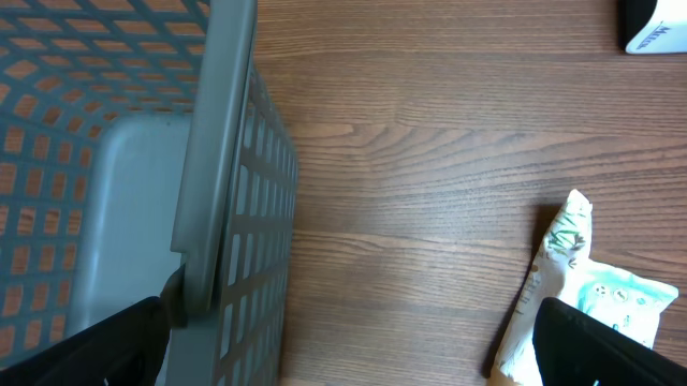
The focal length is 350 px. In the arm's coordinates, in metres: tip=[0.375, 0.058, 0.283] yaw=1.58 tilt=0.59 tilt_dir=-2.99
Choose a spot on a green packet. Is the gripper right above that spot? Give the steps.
Green packet: at (624, 299)
Going straight down, the gripper lands at: (368, 258)
Error right in the image ≈ 0.235 m
Error up in the image ≈ -0.033 m
Image right, in the arm's axes = (cos(yaw), sin(yaw)) = (cos(1.58), sin(1.58)) = (-0.009, 1.000)
Image up, in the arm's axes = (-sin(yaw), cos(yaw)) = (-1.000, -0.009)
Move = error right × image right + error up × image up = 0.235 × (-0.009, 1.000) + (-0.033) × (-1.000, -0.009) = (0.031, 0.235) m
New position = tip + move = (0.375, 0.058) + (0.031, 0.235) = (0.406, 0.293) m
Distance to move = √(0.031² + 0.235²) = 0.237 m
Lined up (within 0.02 m)? 0.237 ≥ 0.02, so no
